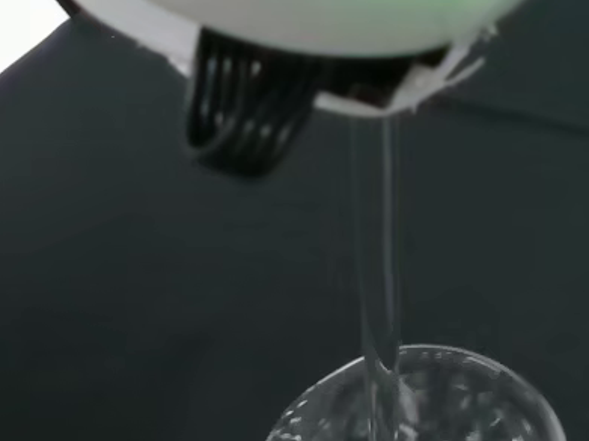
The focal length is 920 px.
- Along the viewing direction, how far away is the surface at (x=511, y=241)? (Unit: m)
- 0.410m.
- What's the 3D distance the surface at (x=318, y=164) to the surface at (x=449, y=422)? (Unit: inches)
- 8.5in.
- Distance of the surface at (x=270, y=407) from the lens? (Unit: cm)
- 36.0cm.
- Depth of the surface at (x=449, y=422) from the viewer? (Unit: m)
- 0.268m.
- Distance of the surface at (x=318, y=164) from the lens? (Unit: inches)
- 18.2in.
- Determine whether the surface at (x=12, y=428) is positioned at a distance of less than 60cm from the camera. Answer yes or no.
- Yes.
